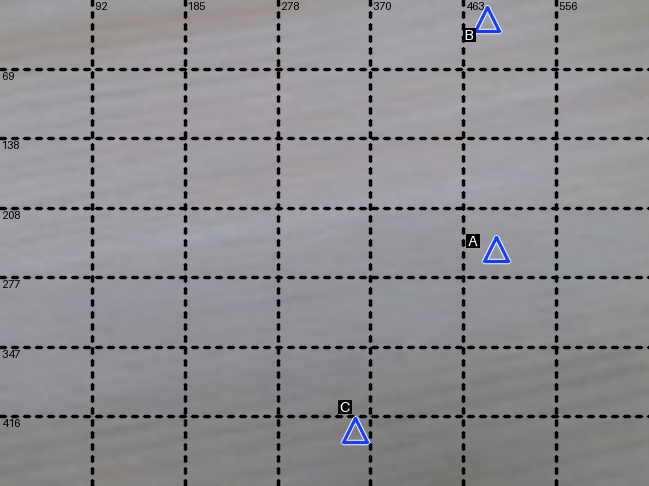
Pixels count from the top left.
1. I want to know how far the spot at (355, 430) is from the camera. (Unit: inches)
4.7
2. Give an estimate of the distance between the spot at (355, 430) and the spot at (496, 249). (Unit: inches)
1.3
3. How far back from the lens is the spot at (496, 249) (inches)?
5.4
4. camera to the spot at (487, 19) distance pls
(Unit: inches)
6.2
